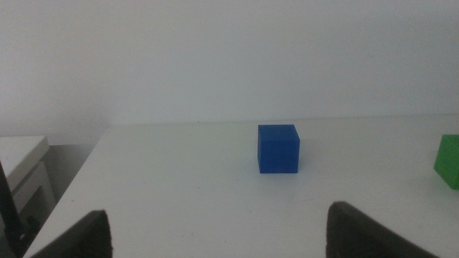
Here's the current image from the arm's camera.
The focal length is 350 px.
Give the along-axis distance from the fingertip plane to the green cube. I need it in inches.
=> Only counting the approach direction, the green cube is forward of the fingertip plane by 11 in.
Which direction and how far sideways to align the fingertips with the green cube in inches?
=> Measured sideways from the fingers, the position of the green cube is 11 in to the right.
